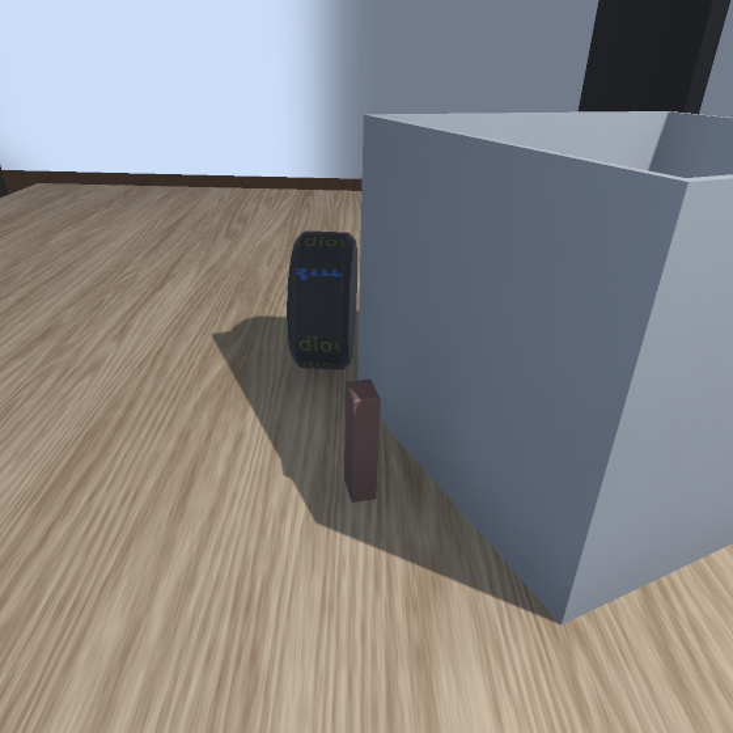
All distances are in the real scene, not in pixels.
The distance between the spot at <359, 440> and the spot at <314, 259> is 4.8in.
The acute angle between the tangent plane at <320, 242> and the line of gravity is 75°.
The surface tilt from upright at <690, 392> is 0°.
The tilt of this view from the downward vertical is 62°.
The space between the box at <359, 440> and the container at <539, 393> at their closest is 1.1in.
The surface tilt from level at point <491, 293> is 90°.
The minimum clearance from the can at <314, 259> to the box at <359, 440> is 3.0in.
